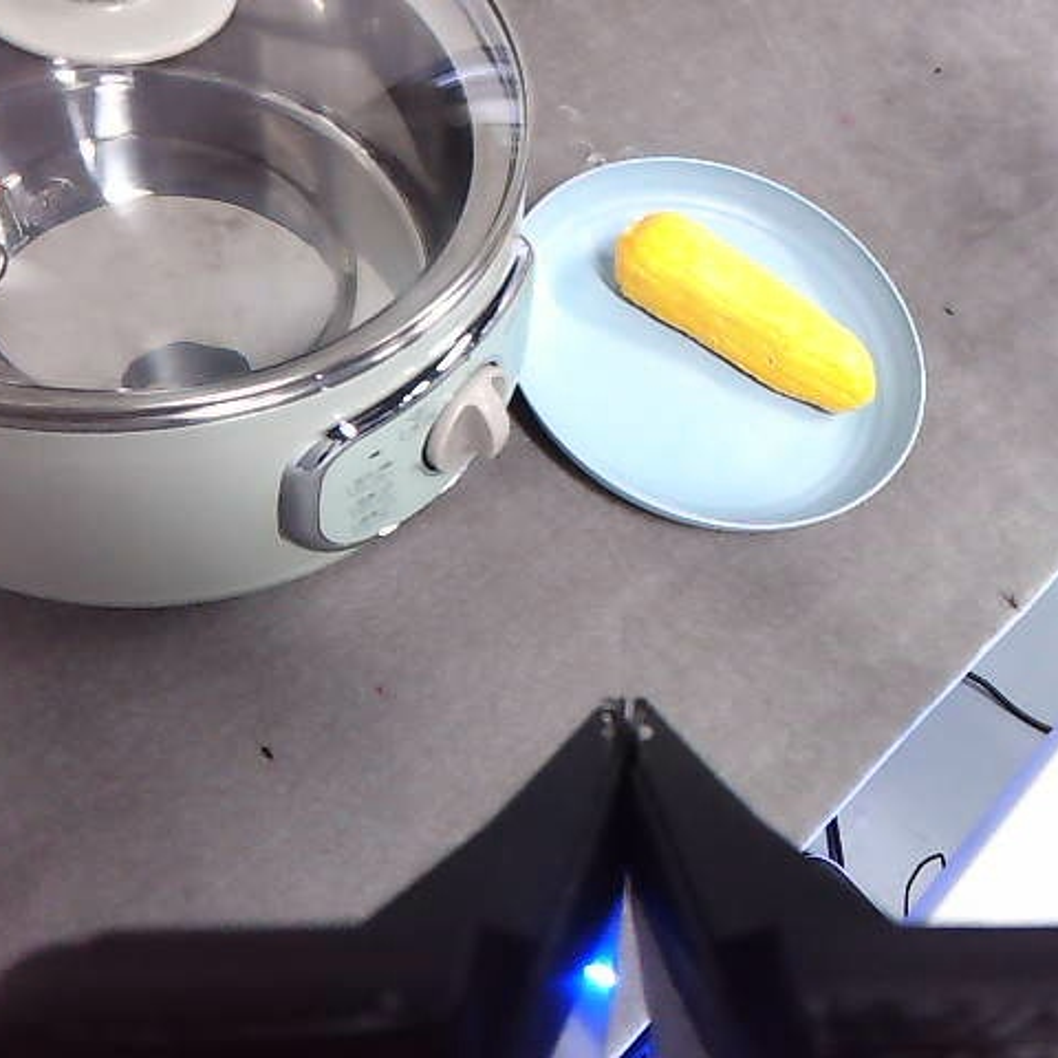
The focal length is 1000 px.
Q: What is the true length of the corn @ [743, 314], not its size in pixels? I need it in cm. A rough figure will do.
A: 14cm
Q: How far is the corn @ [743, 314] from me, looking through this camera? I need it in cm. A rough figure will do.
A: 44cm
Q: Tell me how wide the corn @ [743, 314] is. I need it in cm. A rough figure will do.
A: 4cm
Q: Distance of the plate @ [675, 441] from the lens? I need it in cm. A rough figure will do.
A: 44cm
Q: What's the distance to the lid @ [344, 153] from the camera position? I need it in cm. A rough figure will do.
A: 40cm
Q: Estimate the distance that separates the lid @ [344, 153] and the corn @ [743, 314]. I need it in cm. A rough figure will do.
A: 18cm
